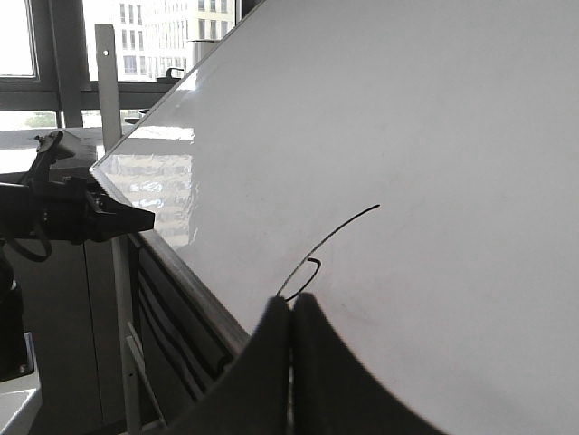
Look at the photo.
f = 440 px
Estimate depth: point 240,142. Somewhere near 641 mm.
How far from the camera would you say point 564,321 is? Looks like 250 mm.
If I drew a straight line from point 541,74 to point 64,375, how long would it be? approx 1260 mm
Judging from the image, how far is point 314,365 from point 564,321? 229 mm
